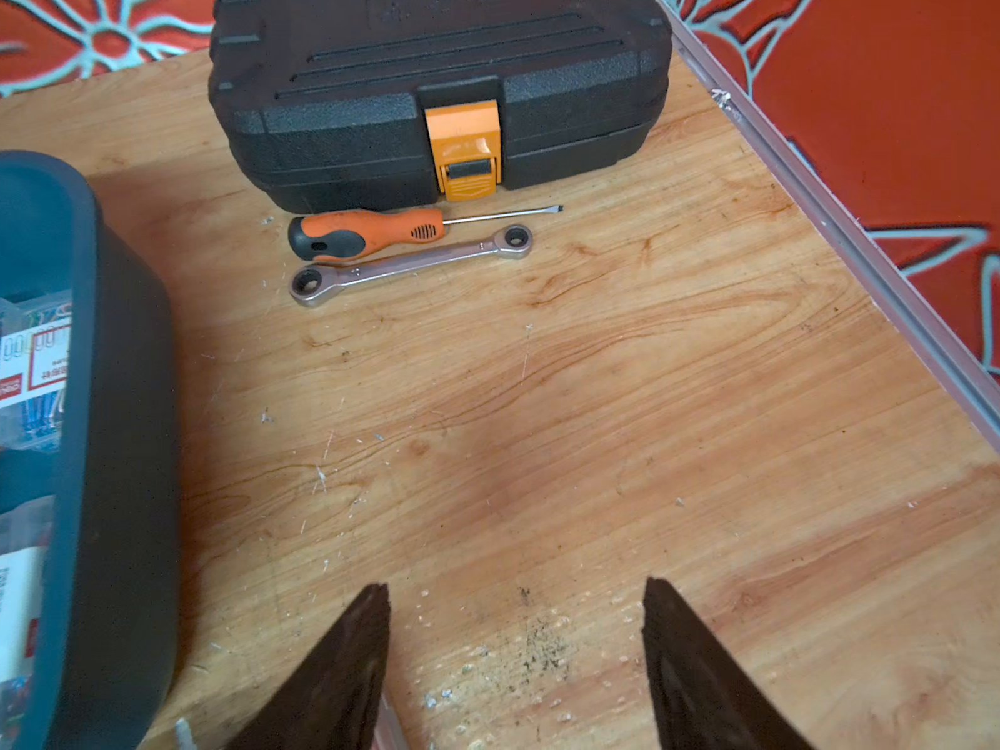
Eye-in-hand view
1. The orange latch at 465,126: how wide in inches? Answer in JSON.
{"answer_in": 1.4}
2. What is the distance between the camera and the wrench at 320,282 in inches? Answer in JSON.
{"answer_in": 9.2}
